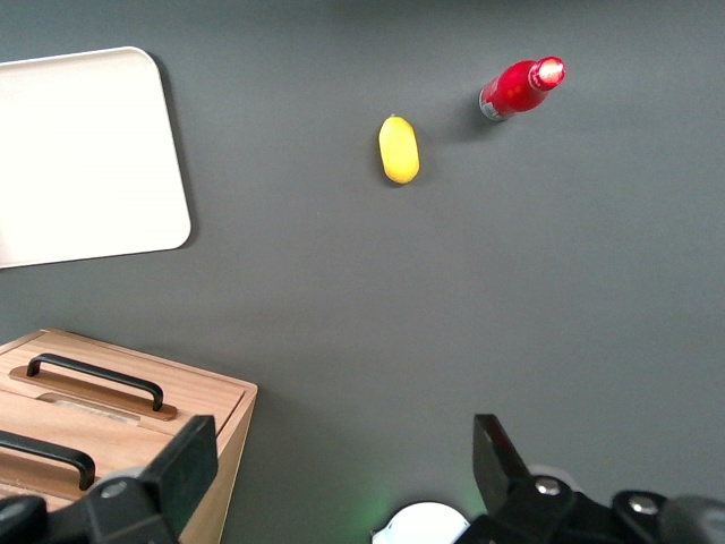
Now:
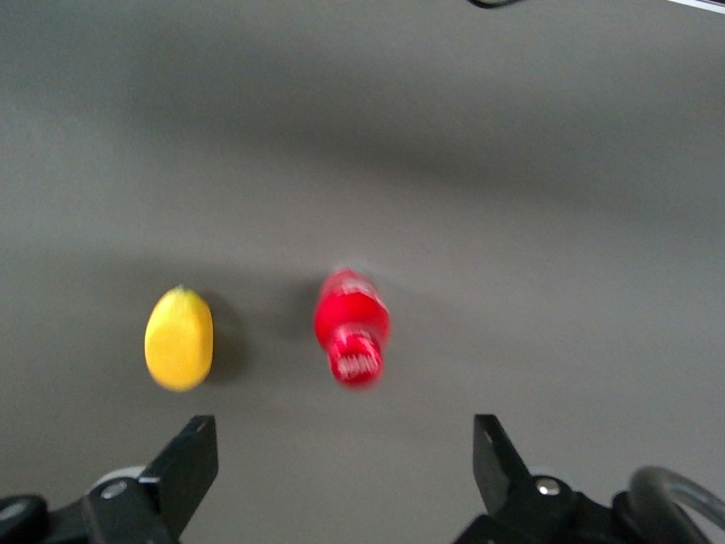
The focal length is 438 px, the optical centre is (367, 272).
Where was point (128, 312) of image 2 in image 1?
[355, 143]
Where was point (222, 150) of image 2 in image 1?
[394, 16]
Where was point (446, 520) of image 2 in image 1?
[591, 249]
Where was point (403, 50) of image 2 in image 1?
out of view
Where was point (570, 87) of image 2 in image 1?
out of view
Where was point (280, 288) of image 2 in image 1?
[449, 104]
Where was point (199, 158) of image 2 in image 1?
[381, 26]
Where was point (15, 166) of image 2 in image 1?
[269, 62]
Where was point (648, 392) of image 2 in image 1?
out of view
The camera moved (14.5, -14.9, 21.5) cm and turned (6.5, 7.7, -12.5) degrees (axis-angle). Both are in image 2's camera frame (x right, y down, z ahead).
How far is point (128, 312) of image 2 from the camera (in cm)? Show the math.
In image 1: (355, 143)
Lens distortion: small
Without the rotation = (355, 143) rotated by (-6.5, -7.7, 12.5) degrees = (320, 188)
Shift in x = 320 - 128 = 192 px
Pixels from centre = 320 - 367 = -47 px
Depth = (focal length * move right - pixels from centre * move ahead) / shift = (438 * 14.5 - (-47) * 21.5) / 192 = (6351 - (-1010.5)) / 192 = 7361.5 / 192 = 38.3 cm
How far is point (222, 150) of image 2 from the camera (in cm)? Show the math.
In image 1: (394, 16)
Lens distortion: small
Without the rotation = (394, 16) rotated by (-6.5, -7.7, 12.5) degrees = (382, 85)
Shift in x = 382 - 222 = 160 px
Pixels from centre = 382 - 367 = 15 px
Depth = (focal length * move right - pixels from centre * move ahead) / shift = (438 * 14.5 - 15 * 21.5) / 160 = (6351 - 322.5) / 160 = 6028.5 / 160 = 37.7 cm
